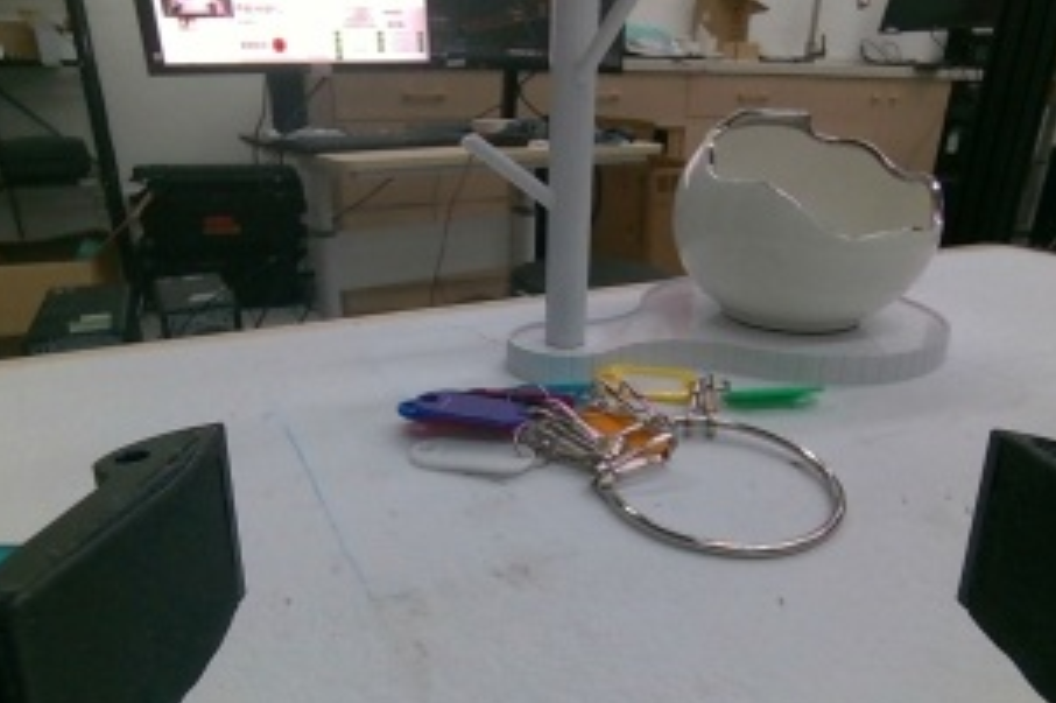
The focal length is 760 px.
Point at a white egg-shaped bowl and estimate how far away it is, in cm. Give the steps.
Pixel: (805, 218)
Edges: (683, 173), (908, 285)
Apparent size = √((908 − 683)² + (285 − 173)²) = 251 px
True size ≈ 12.6 cm
Depth = focal length × true size ÷ apparent size = 760 × 12.6 ÷ 251 = 38.2 cm
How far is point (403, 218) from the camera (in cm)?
202.0
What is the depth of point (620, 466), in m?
0.281
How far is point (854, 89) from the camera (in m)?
3.115
